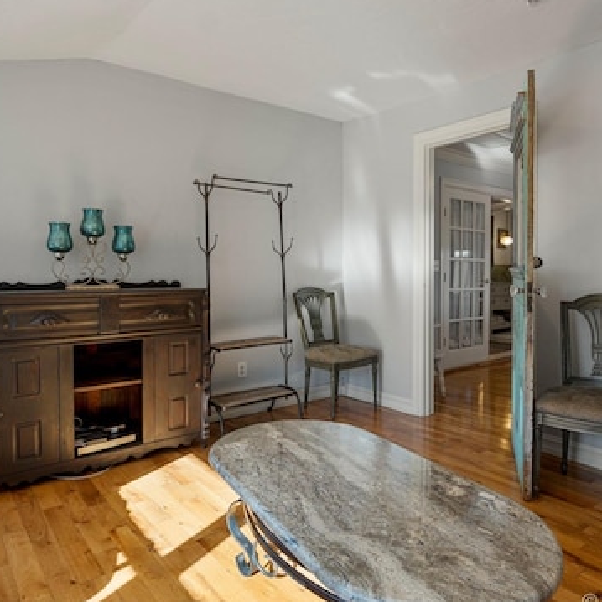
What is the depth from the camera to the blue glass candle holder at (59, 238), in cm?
284.7
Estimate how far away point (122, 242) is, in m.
3.09
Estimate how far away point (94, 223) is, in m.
2.97
